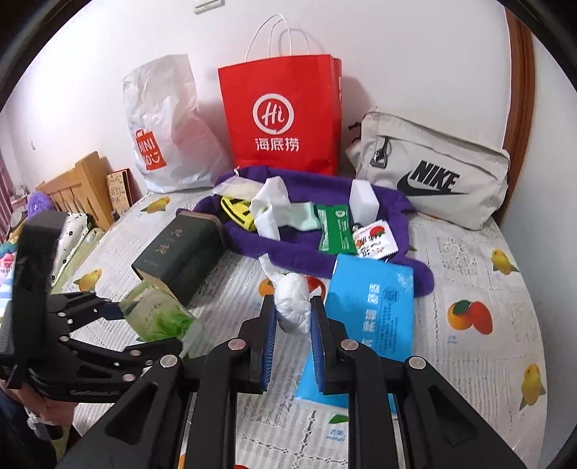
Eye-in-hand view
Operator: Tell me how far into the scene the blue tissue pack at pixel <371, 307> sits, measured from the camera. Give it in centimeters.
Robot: 18.3
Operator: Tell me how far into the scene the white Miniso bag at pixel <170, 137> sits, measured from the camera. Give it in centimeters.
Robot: 35.7
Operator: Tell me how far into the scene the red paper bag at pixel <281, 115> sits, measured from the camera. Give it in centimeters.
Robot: 37.1
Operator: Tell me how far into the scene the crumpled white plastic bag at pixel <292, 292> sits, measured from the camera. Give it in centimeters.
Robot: 13.1
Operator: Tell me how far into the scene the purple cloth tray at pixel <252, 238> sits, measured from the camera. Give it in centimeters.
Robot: 29.5
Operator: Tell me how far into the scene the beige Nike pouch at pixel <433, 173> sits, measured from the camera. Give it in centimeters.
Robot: 32.6
